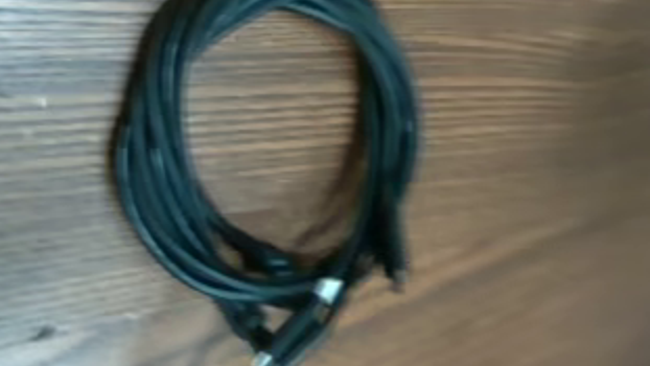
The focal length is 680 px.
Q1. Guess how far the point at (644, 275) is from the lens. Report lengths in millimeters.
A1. 408

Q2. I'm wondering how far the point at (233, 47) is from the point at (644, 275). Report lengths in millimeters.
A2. 300

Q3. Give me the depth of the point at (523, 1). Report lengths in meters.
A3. 0.301

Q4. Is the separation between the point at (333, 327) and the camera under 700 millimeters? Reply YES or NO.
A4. YES.

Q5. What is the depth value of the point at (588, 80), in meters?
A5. 0.337

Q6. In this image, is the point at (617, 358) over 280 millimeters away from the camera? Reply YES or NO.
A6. YES.

